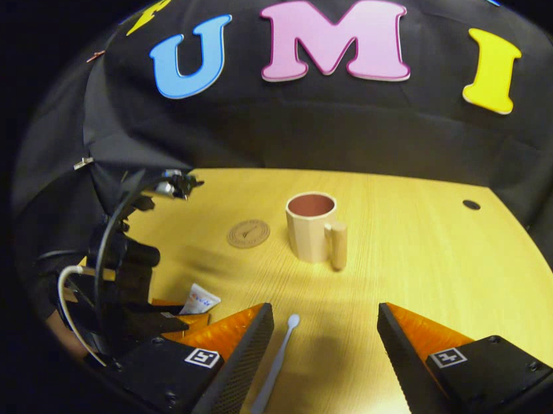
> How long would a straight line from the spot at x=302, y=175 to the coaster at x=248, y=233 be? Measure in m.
around 0.302 meters
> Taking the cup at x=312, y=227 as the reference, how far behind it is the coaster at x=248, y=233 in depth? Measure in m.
around 0.142 meters
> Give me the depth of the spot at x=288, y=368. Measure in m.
around 0.177 meters
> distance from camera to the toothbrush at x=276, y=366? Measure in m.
around 0.180 meters
